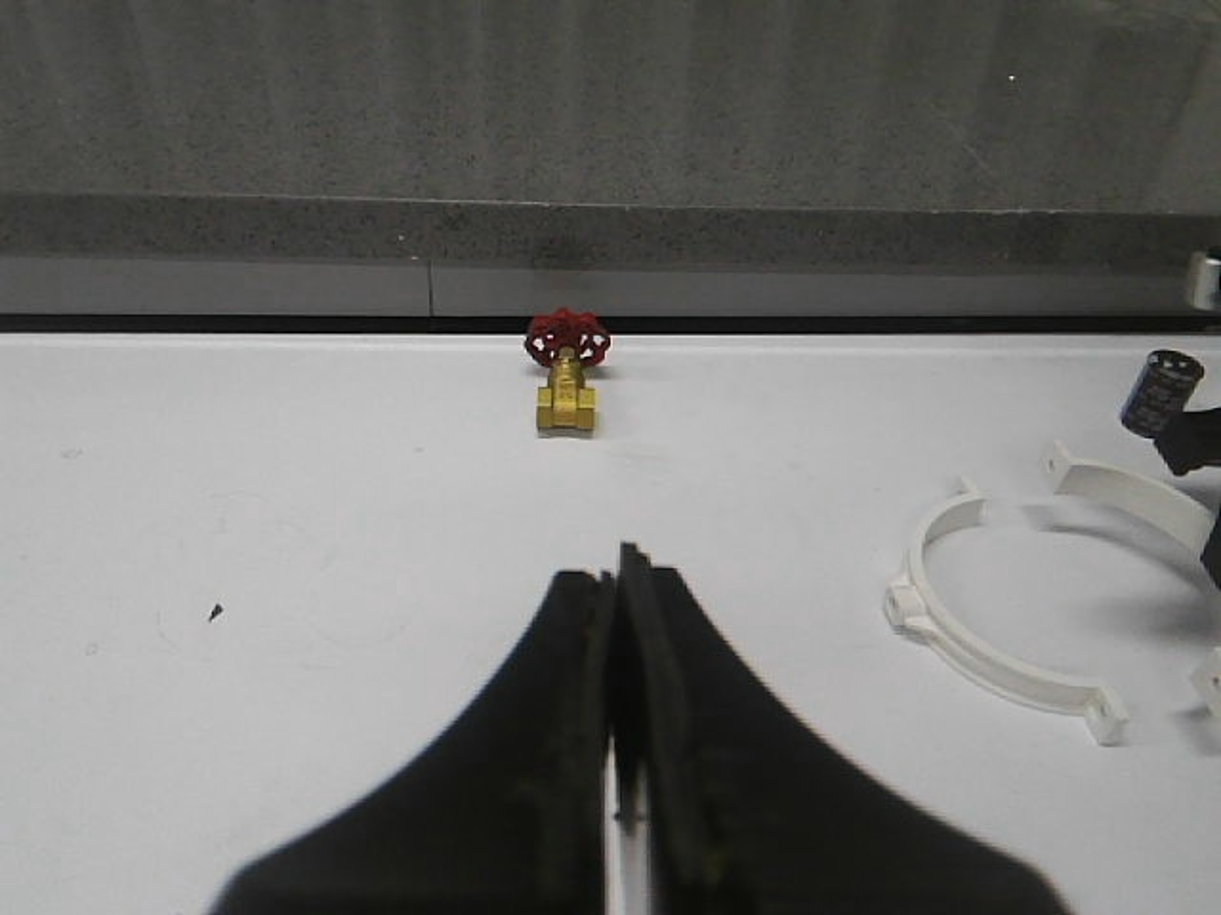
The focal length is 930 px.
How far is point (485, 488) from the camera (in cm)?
50.2
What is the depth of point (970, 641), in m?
0.42
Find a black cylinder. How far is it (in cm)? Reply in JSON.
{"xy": [1160, 387], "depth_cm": 52.8}
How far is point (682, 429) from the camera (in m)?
0.55
